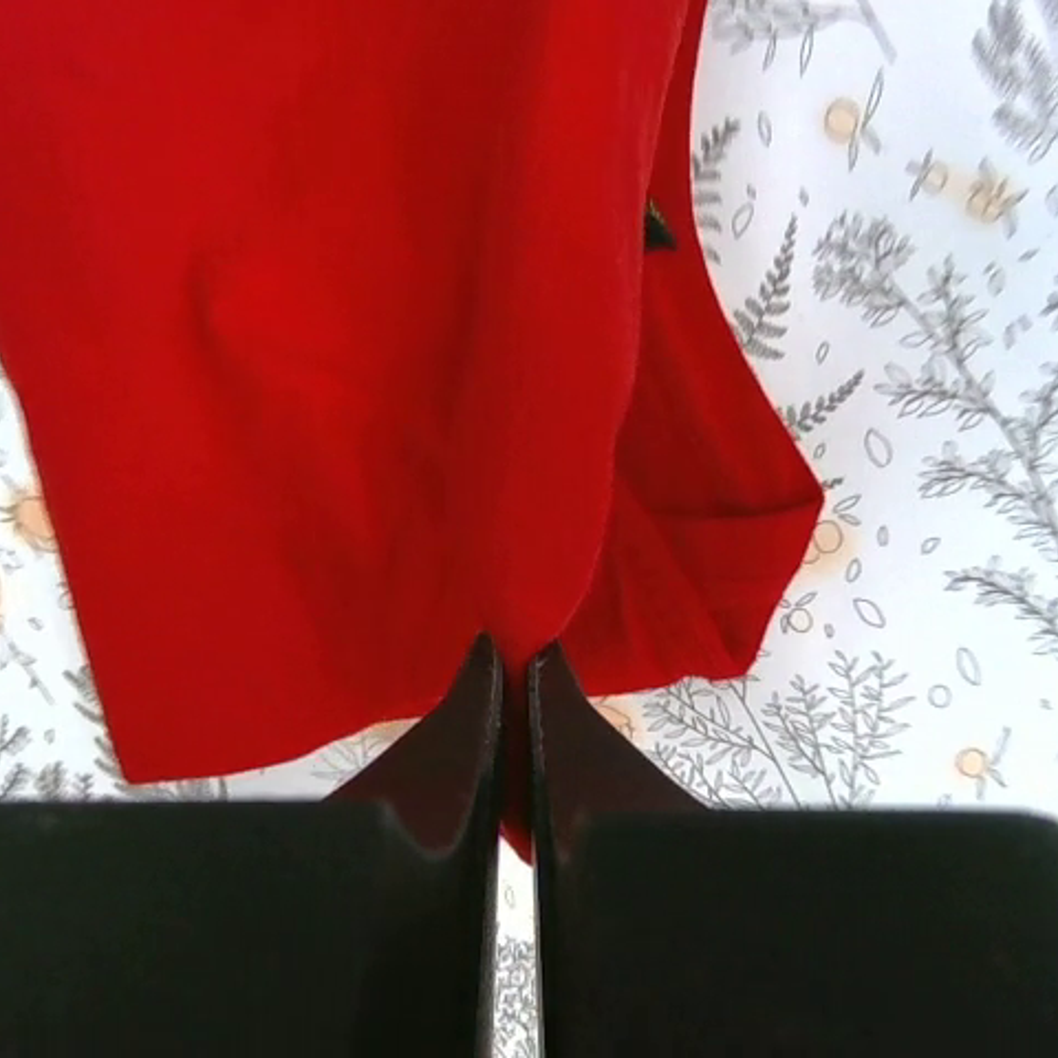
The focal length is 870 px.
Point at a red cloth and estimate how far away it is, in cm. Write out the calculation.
Position in the image: (373, 395)
Edge pixels: (17, 394), (701, 262)
Span in pixels = √((701 - 17)² + (394 - 262)²) = 697 px
True span ≈ 18.8 cm
Distance = focal length · true span / span in pixels = 870 · 18.8 / 697 = 23.5 cm
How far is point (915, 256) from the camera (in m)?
0.220
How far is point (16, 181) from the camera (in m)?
0.222
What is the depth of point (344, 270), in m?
0.217
